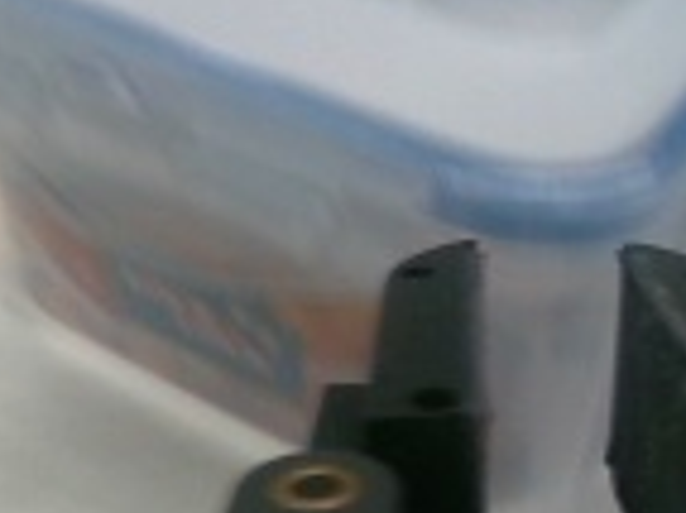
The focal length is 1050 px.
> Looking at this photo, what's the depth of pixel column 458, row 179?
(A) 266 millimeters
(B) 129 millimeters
B
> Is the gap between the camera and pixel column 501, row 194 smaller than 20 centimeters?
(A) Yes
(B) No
A
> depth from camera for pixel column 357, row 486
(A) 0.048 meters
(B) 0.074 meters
B
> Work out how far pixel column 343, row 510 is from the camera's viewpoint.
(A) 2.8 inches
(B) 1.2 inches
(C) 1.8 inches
A
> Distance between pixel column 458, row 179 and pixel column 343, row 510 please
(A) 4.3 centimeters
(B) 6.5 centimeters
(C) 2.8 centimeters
B
